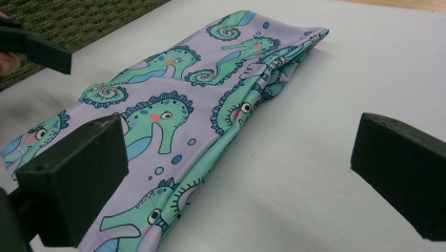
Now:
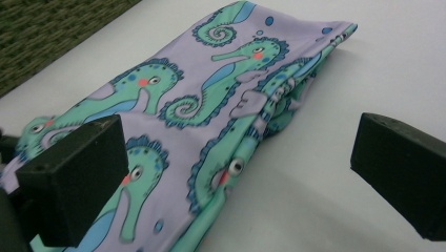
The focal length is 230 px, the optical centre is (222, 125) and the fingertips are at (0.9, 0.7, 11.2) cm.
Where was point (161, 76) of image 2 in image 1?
[183, 58]
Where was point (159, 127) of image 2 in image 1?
[186, 85]
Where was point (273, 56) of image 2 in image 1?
[268, 47]
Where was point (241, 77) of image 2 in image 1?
[246, 57]
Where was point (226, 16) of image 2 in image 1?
[232, 20]
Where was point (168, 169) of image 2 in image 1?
[193, 112]
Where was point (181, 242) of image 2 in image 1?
[210, 150]
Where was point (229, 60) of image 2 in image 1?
[236, 49]
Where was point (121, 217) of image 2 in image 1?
[157, 140]
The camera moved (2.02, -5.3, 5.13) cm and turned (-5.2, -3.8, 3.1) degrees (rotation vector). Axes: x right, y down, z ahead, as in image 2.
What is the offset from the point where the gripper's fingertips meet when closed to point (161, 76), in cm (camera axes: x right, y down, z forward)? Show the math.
Match in image 1: (183, 58)
Lens distortion: small
Without the rotation = (183, 58) rotated by (5.2, 3.8, -3.1) degrees = (193, 37)
Disparity in y = 37 - 76 = -39 px
Pixels from centre = 37 - 125 = -88 px
Depth = (focal length * move down - pixels from centre * move ahead) / disparity = (230 * (-5.3) - (-88) * 5.13) / (-39) = (-1219 - (-451.44)) / (-39) = -767.56 / (-39) = 19.7 cm
Right of the camera = (x - centre x) * depth / focal length = (161 - 222) * 19.7 / 230 = -5.2 cm
Down from the camera = (y - centre y) * depth / focal length = (76 - 125) * 19.7 / 230 = -4.2 cm
Offset = (right, down, depth) - fingertips = (-5.2, -4.2, 19.7) - (0.9, 0.7, 11.2) = (-6.1, -4.9, 8.5) cm
Is that point where the fingertips would close? no
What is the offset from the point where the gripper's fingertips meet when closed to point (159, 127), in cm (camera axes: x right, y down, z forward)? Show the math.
Match in image 1: (186, 85)
Lens distortion: small
Without the rotation = (186, 85) rotated by (5.2, 3.8, -3.1) degrees = (198, 65)
Disparity in y = 65 - 127 = -62 px
Pixels from centre = 65 - 125 = -60 px
Depth = (focal length * move down - pixels from centre * move ahead) / disparity = (230 * (-5.3) - (-60) * 5.13) / (-62) = (-1219 - (-307.8)) / (-62) = -911.2 / (-62) = 14.7 cm
Right of the camera = (x - centre x) * depth / focal length = (159 - 222) * 14.7 / 230 = -4.0 cm
Down from the camera = (y - centre y) * depth / focal length = (127 - 125) * 14.7 / 230 = 0.1 cm
Offset = (right, down, depth) - fingertips = (-4.0, 0.1, 14.7) - (0.9, 0.7, 11.2) = (-4.9, -0.6, 3.5) cm
Is that point where the fingertips would close? no
